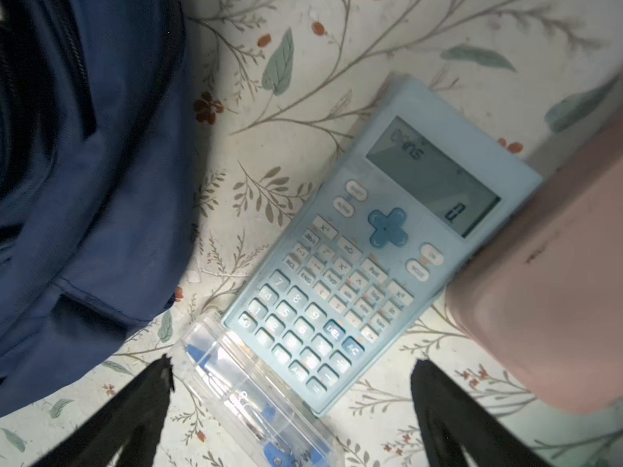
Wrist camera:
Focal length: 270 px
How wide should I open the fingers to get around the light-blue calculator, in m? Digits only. 0.079
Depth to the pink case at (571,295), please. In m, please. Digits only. 0.109
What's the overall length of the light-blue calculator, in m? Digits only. 0.159
